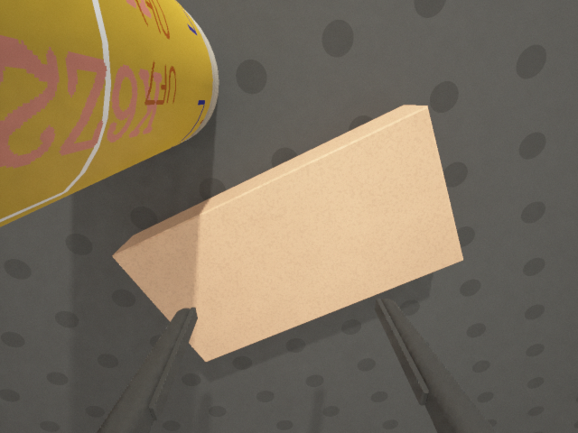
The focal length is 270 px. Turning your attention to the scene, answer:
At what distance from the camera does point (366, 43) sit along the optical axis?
13.0cm

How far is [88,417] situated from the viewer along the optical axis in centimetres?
22.8

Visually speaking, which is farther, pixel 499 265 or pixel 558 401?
pixel 558 401

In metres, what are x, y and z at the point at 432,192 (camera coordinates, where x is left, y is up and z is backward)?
(-0.073, 0.012, -0.136)

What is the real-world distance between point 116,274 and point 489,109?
242 mm

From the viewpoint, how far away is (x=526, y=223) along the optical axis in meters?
0.176

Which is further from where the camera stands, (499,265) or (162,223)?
(499,265)

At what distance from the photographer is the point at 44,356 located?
0.652 feet

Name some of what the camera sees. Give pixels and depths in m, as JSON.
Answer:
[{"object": "box", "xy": [303, 235], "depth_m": 0.142}]

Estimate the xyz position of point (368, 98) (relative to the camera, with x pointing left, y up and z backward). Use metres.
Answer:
(-0.041, 0.062, -0.140)

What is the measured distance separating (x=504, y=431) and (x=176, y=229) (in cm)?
37.2

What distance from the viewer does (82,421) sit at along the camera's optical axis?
230 millimetres

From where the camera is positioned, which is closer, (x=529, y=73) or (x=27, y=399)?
(x=529, y=73)

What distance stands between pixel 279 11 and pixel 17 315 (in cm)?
24.9

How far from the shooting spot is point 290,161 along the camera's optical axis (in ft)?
0.476

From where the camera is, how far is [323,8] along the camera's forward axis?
0.406 feet

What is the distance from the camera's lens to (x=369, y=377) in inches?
8.97

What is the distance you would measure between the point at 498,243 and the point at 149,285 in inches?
8.71
